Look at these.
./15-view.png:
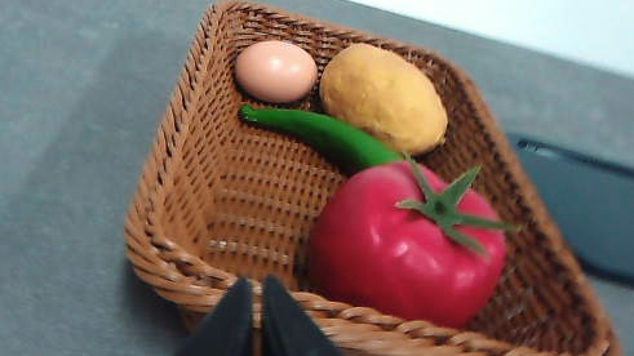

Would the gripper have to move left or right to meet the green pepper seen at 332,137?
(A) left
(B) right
B
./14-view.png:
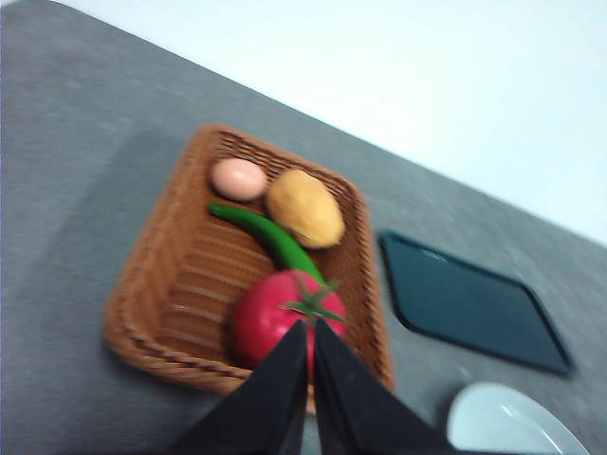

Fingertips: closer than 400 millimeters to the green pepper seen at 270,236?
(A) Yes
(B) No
A
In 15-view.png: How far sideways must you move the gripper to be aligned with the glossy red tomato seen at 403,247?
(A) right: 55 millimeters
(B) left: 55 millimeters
A
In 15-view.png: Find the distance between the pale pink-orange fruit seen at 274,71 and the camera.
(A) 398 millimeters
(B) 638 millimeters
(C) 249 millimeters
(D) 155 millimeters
A
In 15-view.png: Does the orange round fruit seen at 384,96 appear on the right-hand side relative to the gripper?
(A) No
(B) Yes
B
